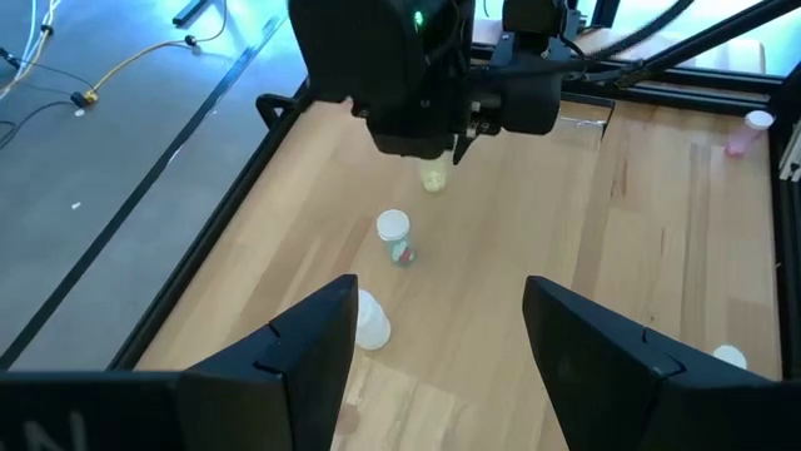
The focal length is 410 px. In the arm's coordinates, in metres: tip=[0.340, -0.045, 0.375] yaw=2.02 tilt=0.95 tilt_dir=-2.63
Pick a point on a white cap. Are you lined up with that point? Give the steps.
White cap: pixel (393, 226)
Spot straight below the gripper: (448, 431)
Offset right in the image ≈ -0.036 m
Offset up in the image ≈ 0.144 m
Image right, in the arm's axes = (cos(yaw), sin(yaw)) = (cos(2.02), sin(2.02)) = (-0.434, 0.901)
Image up, in the arm's axes = (-sin(yaw), cos(yaw)) = (-0.901, -0.434)
Move = offset right × image right + offset up × image up = -0.036 × (-0.434, 0.901) + 0.144 × (-0.901, -0.434) = (-0.114, -0.095) m
Target = tip + move = (0.340, -0.045) + (-0.114, -0.095) = (0.226, -0.140) m
Distance to move = √((-0.114)² + (-0.095)²) = 0.148 m
Lined up (within 0.02 m)? 0.148 ≥ 0.02, so no
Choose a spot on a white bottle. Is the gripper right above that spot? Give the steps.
White bottle: pixel (373, 330)
Spot straight below the gripper: (448, 431)
Offset right in the image ≈ -0.053 m
Offset up in the image ≈ 0.067 m
Image right, in the arm's axes = (cos(yaw), sin(yaw)) = (cos(2.02), sin(2.02)) = (-0.434, 0.901)
Image up, in the arm's axes = (-sin(yaw), cos(yaw)) = (-0.901, -0.434)
Move = offset right × image right + offset up × image up = -0.053 × (-0.434, 0.901) + 0.067 × (-0.901, -0.434) = (-0.037, -0.077) m
Target = tip + move = (0.340, -0.045) + (-0.037, -0.077) = (0.303, -0.122) m
Distance to move = √((-0.037)² + (-0.077)²) = 0.085 m
Lined up (within 0.02 m)? 0.085 ≥ 0.02, so no
